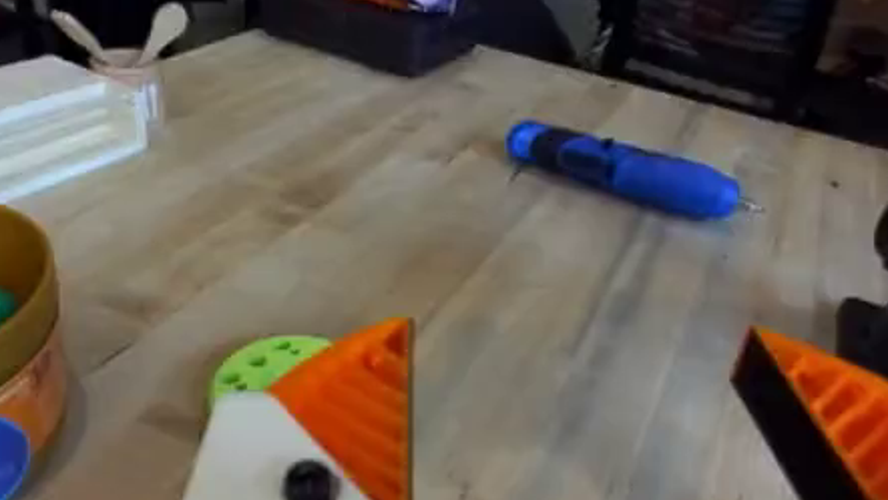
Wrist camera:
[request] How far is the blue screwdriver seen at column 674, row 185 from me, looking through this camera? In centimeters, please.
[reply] 61.7
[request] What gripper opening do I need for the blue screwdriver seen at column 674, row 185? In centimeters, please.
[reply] 4.3
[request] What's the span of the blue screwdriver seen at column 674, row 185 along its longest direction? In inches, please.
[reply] 9.6
